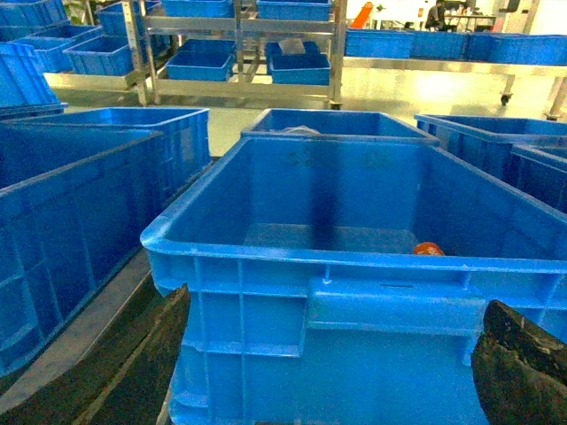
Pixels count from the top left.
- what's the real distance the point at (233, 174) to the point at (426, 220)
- Somewhere around 32.6cm.
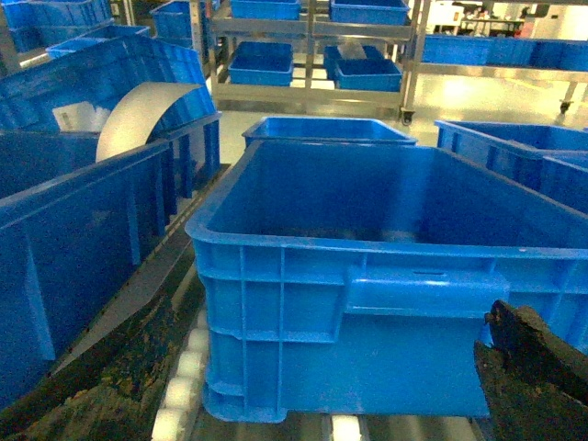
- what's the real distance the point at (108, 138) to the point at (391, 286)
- Somewhere around 51.6cm.
